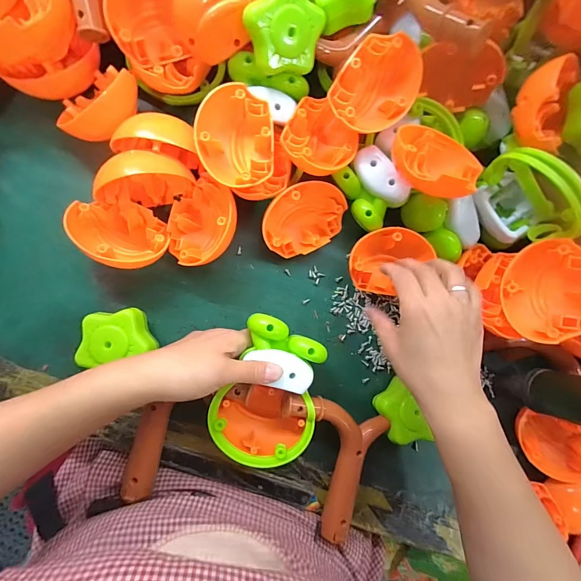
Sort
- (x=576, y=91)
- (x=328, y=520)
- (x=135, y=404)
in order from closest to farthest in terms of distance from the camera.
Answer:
(x=135, y=404) < (x=576, y=91) < (x=328, y=520)

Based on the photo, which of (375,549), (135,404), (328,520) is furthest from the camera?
(375,549)

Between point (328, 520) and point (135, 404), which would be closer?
point (135, 404)

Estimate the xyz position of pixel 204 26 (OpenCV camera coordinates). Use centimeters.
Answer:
(-7.5, -23.1, 28.5)

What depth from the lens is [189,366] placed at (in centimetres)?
25.2

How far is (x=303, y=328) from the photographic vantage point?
1.189 feet

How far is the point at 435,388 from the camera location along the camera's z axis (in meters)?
0.251

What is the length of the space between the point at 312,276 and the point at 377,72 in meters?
0.210

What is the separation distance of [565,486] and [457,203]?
1.128 feet

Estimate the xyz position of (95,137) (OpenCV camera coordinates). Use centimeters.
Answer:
(-18.7, -14.6, 31.2)

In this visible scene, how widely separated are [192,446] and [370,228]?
28.9 cm

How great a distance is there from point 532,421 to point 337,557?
27.0 cm

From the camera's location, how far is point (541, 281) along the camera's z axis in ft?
1.045

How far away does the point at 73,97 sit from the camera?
1.070ft

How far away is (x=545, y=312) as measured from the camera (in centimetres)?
31.6

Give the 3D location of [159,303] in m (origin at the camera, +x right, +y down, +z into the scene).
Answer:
(-0.140, 0.014, 0.348)

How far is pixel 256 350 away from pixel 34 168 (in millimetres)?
296

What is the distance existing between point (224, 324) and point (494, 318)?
0.269 metres

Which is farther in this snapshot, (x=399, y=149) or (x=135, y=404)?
(x=399, y=149)

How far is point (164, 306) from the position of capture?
0.349 m

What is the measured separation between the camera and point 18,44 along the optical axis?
267 mm

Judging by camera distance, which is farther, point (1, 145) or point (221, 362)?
point (1, 145)

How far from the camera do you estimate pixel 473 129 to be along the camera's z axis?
1.131 feet
